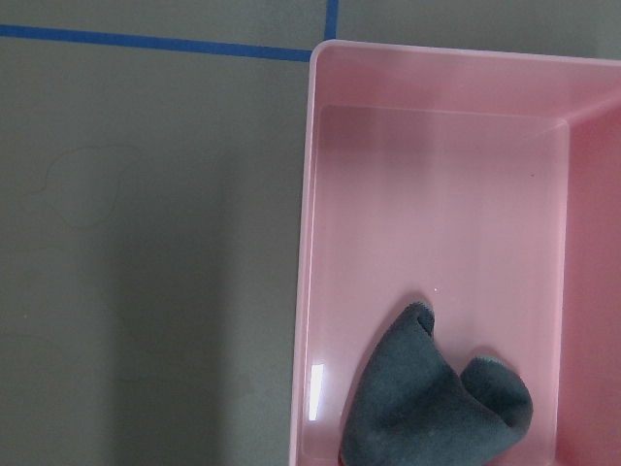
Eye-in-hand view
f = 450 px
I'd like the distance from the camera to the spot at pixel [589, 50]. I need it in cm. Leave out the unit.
39.8
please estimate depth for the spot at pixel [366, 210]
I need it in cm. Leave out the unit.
38.7
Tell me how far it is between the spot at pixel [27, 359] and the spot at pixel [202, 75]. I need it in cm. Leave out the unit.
28.2
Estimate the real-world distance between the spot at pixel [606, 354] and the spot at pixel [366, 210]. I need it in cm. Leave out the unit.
21.6
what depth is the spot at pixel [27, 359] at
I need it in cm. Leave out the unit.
37.6
